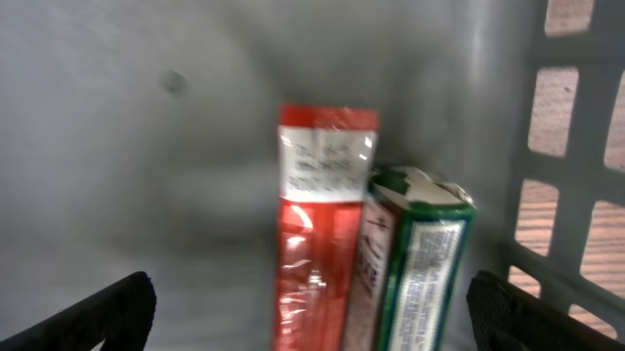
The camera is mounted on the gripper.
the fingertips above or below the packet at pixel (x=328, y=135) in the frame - below
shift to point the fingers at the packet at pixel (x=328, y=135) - right: 1 centimeter, up: 4 centimeters
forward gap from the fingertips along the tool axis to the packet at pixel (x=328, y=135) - 3 centimeters
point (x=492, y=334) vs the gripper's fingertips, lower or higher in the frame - lower
